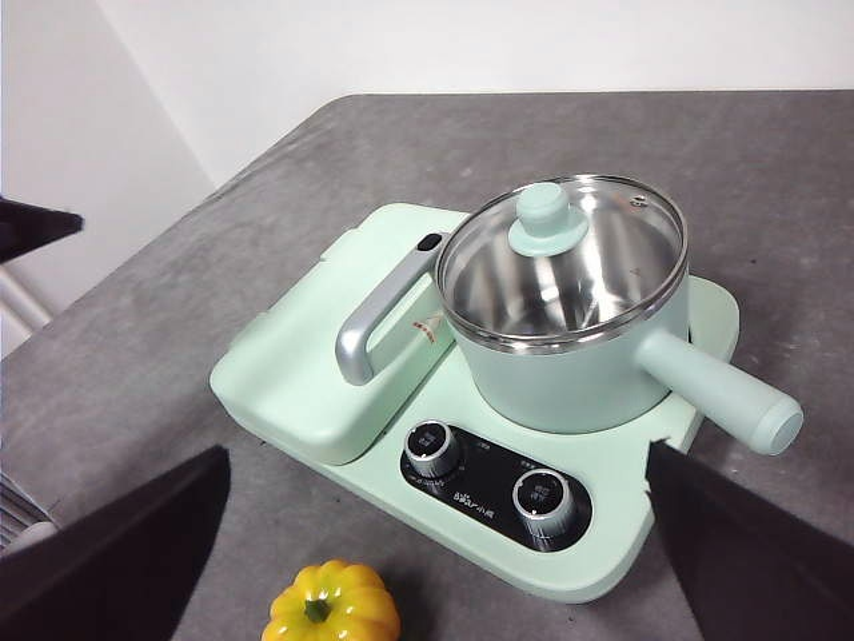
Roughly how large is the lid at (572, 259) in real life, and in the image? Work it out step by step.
Real span: about 15.2 cm
Edges: (444, 298), (684, 226)
Apparent span = sqrt((684 - 444)^2 + (298 - 226)^2) = 251 px
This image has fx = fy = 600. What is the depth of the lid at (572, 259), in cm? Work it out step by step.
Depth = focal length * real span / apparent span = 600 * 15.2 / 251 = 36.3 cm
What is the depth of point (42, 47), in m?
1.252
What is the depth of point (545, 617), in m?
0.365
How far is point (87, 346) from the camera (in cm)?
75.1
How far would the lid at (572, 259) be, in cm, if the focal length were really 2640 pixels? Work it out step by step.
Depth = focal length * real span / apparent span = 2640 * 15.2 / 251 = 159.9 cm
